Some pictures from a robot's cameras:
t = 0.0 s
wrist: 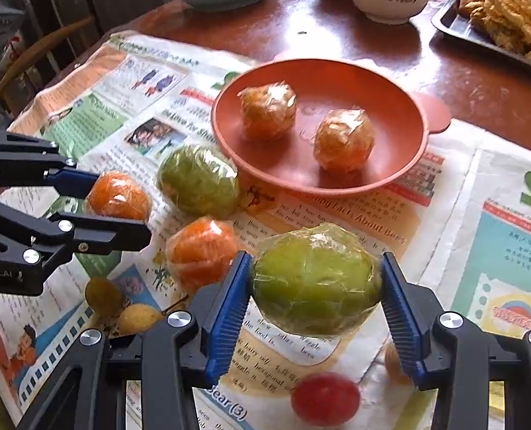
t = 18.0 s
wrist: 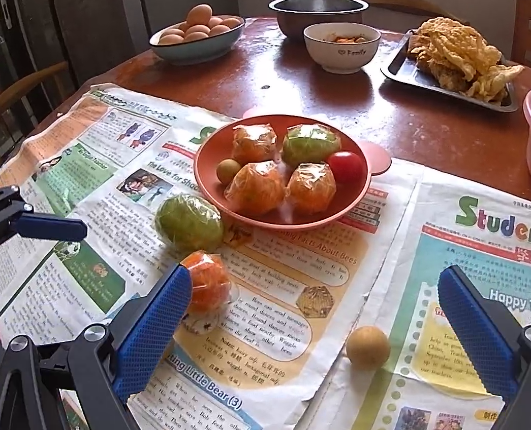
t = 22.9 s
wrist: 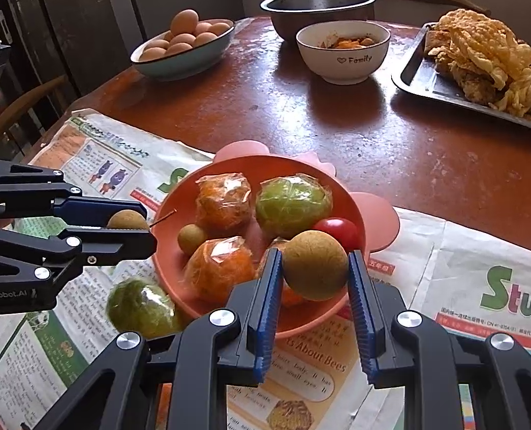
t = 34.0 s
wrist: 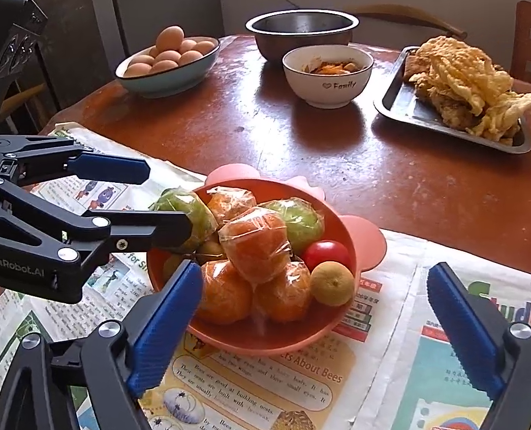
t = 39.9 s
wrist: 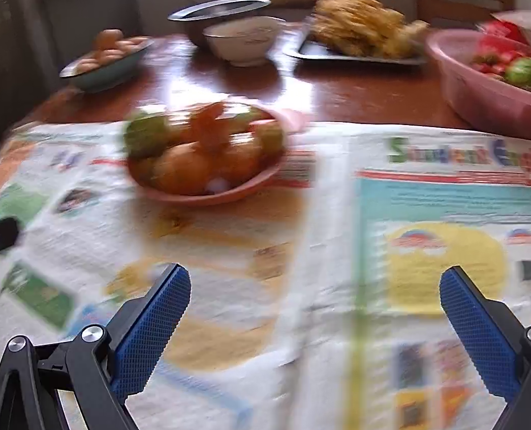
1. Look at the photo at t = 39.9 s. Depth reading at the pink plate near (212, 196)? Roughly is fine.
21 cm from the camera.
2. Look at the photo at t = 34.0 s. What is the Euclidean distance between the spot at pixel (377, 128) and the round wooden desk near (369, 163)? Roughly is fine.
They're about 7 cm apart.
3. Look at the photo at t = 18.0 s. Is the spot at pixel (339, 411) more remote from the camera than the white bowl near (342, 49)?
No
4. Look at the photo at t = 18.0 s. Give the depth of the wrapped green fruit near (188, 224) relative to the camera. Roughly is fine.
About 21 cm from the camera.
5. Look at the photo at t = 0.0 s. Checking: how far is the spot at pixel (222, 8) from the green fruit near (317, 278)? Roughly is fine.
~48 cm
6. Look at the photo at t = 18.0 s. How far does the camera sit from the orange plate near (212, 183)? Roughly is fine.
27 cm from the camera.
